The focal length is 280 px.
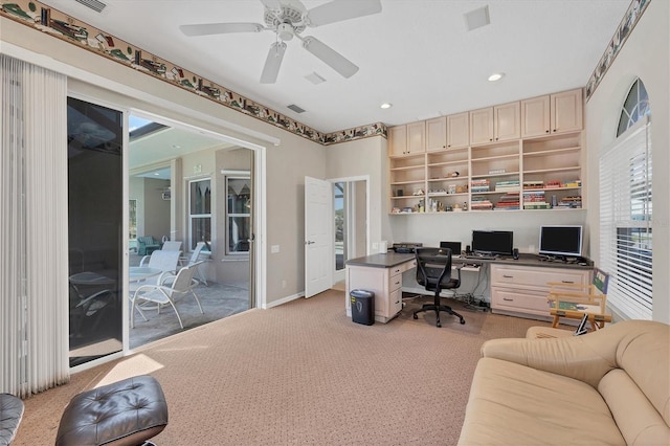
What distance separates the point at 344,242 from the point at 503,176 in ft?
11.6

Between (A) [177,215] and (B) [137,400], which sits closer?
(B) [137,400]

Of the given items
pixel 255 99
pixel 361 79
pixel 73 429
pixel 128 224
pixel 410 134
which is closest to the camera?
pixel 73 429

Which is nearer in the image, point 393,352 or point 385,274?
point 393,352

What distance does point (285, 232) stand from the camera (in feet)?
15.4

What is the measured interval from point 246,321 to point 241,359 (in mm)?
1078

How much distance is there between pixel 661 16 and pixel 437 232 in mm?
3476

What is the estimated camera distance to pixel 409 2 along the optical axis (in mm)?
2188

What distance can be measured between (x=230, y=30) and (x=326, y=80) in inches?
64.6

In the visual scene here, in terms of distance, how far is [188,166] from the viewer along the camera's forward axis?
586 cm

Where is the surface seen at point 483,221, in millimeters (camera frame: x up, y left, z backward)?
(25, -2400, -4543)

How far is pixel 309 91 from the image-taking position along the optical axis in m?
3.73

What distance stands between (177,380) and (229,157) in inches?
171

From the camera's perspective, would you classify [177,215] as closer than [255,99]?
No

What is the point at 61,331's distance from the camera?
2266 mm

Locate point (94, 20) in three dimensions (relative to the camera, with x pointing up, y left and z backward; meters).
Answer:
(1.74, 2.06, -2.41)

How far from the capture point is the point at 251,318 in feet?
12.7

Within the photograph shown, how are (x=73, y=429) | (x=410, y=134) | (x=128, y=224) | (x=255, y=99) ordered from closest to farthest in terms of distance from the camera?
(x=73, y=429) → (x=128, y=224) → (x=255, y=99) → (x=410, y=134)

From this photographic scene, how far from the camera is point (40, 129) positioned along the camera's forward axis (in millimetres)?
2172

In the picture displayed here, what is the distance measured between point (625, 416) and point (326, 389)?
1.71m

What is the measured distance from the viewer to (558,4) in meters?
2.21

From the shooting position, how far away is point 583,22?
2.41 metres

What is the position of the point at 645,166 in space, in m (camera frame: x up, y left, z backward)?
(0.43, -2.37, -2.14)
